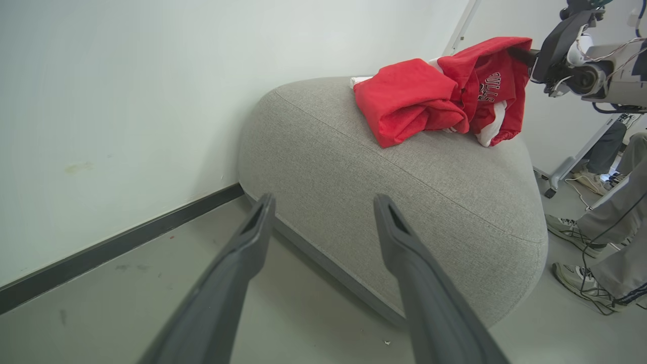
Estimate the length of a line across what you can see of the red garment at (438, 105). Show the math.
True size ≈ 25.3 cm
Endpoints: (368, 124), (526, 83)
Size in pixels = √((526 - 368)² + (124 - 83)²) = 163 px
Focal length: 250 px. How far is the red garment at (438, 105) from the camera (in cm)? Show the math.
Distance = focal length × true size / size in pixels = 250 × 25.3 / 163 = 38.8 cm
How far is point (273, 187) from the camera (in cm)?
47.7
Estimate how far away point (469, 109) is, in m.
0.396
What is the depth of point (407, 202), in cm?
35.4
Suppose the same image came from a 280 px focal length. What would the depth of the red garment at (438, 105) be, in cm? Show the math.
Distance = focal length × true size / size in pixels = 280 × 25.3 / 163 = 43.5 cm
